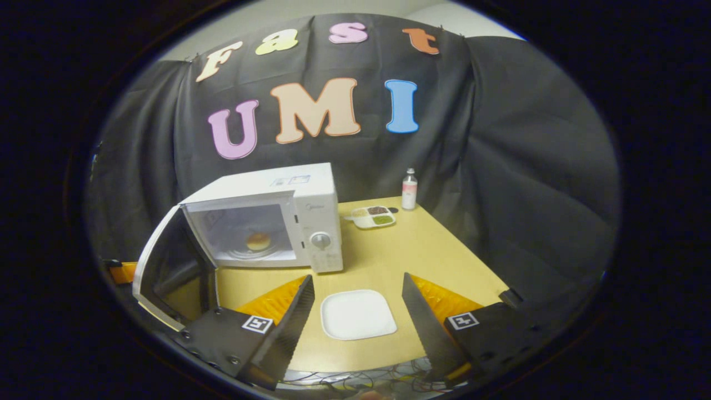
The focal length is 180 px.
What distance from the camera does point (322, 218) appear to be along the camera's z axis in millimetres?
350

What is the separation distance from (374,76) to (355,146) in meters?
0.382

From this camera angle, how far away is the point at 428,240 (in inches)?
21.00

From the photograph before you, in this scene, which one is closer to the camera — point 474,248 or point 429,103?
point 429,103

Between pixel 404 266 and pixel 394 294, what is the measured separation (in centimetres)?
10.6

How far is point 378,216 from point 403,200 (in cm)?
13.9

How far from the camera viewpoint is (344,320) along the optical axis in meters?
0.287

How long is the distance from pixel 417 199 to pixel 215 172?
3.316 ft

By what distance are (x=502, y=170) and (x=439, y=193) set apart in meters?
0.389

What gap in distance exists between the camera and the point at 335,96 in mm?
601

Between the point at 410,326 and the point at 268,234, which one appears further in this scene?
the point at 268,234

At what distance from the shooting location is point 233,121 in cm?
54.5

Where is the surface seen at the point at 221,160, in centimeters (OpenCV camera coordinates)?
(-60.9, -22.8, 60.9)

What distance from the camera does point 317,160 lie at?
0.725 meters

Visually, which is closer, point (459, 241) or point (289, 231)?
point (289, 231)

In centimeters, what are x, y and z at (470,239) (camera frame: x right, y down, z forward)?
(66.0, 22.9, 84.9)

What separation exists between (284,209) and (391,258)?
12.63 inches

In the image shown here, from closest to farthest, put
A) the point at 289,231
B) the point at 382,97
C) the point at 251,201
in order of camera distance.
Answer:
1. the point at 251,201
2. the point at 289,231
3. the point at 382,97

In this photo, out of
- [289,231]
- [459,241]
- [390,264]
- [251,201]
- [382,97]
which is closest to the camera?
[251,201]

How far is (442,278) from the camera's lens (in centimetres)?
37.7

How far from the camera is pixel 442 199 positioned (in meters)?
0.911

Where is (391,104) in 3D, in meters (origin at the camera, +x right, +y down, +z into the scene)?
(0.156, -0.494, 0.648)

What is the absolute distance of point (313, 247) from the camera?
376mm
